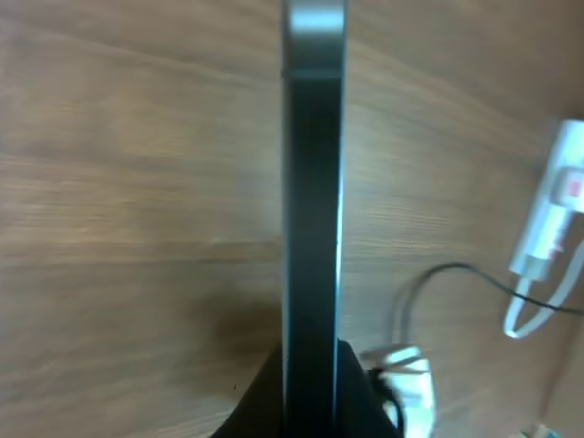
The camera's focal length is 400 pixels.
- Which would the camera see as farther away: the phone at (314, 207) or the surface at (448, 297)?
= surface at (448, 297)
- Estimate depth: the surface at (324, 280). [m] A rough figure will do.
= 0.06
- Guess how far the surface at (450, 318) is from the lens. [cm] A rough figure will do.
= 45
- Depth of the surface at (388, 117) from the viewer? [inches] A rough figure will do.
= 12
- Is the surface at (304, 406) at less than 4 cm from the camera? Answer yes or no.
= no
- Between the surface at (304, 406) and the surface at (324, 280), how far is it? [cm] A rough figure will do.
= 2
